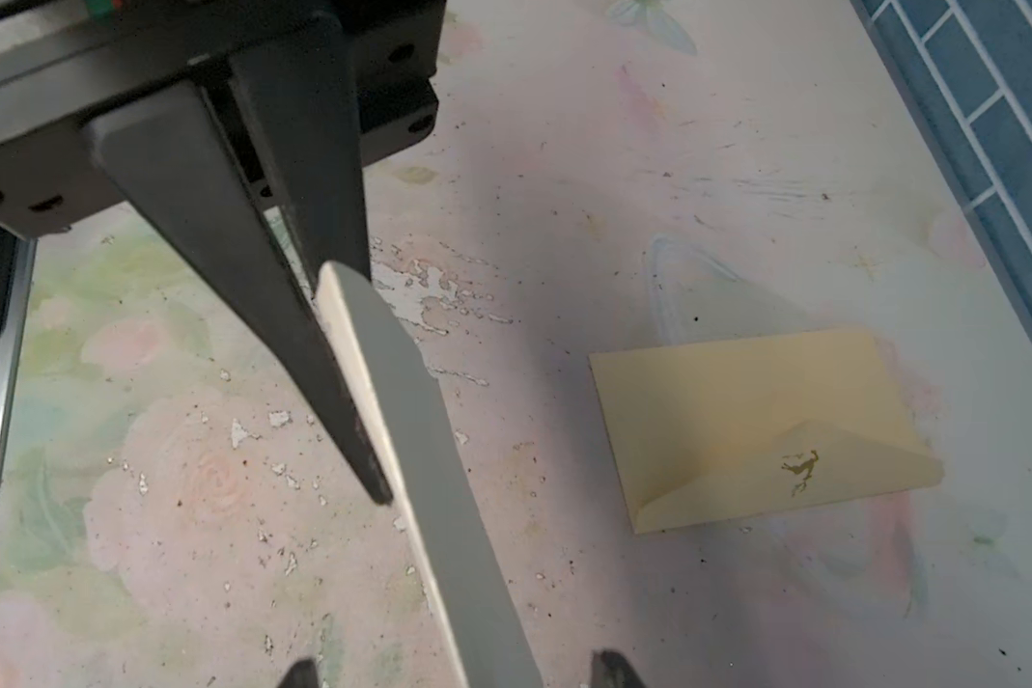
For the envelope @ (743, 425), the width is 0.110 metres.
